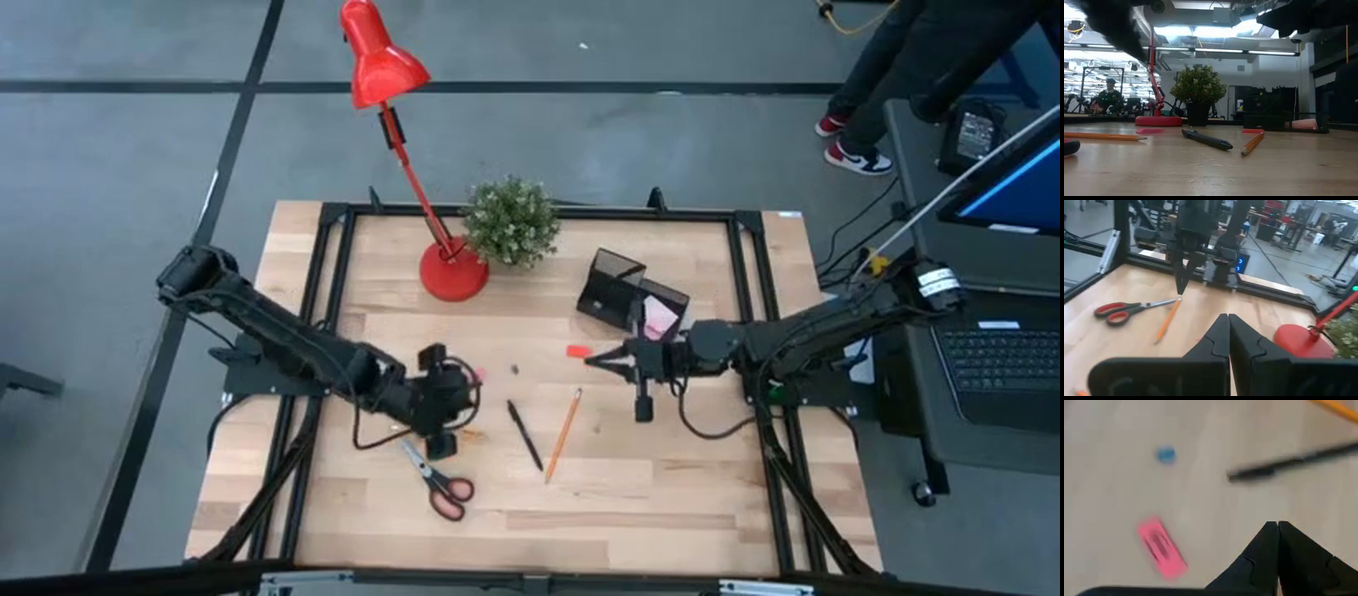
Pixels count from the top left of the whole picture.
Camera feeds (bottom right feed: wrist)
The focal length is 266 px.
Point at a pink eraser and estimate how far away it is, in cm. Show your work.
Location: (1161, 548)
Opposite edges: (1146, 521), (1177, 576)
Span in pixels = √((1177 − 1146)² + (576 − 521)²) = 63 px
True span ≈ 5.4 cm
Distance from the camera = focal length × true span ÷ span in pixels = 266 × 5.4 ÷ 63 = 22.8 cm
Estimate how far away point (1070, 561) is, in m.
0.21
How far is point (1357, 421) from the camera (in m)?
0.26
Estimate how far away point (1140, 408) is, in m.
0.26
